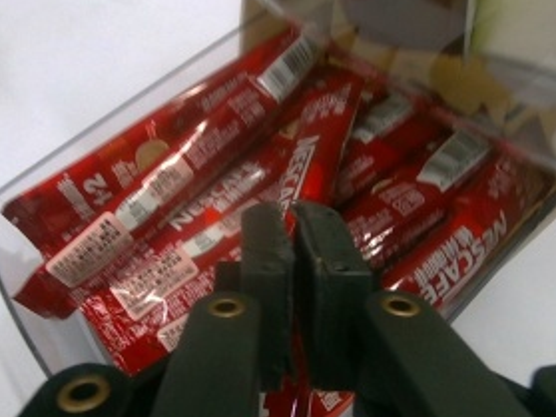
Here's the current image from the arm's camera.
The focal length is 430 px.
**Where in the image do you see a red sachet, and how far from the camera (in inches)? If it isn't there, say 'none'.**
(293, 388), 3 inches

